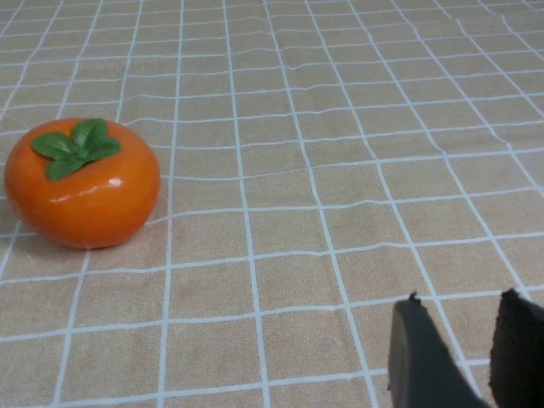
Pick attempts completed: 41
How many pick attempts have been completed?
A total of 41 pick attempts have been completed.
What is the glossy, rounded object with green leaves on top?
An orange persimmon.
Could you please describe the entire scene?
A beige surface covered with a grid of slightly wavy white lines fills the view. A shiny orange persimmon with green leaves rests on the left side. The dark tips of a gripper extend into view at the lower right corner.
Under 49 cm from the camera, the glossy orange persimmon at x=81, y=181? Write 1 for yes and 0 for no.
1
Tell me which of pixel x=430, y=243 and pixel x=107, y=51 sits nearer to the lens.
pixel x=430, y=243
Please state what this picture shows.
The picture shows an orange persimmon with green leaves on a beige surface marked with a grid of white lines, with dark gripper fingers at the lower right.
